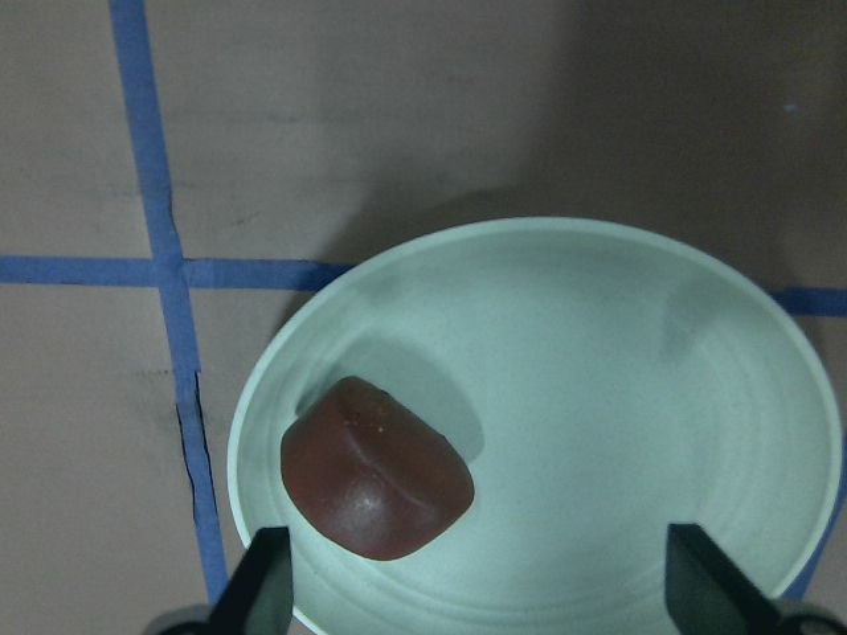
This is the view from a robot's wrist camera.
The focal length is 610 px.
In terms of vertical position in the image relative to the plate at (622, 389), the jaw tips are further down.
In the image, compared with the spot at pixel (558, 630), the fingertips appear higher.
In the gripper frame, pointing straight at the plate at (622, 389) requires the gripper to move up.
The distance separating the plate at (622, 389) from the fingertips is 0.081 meters.
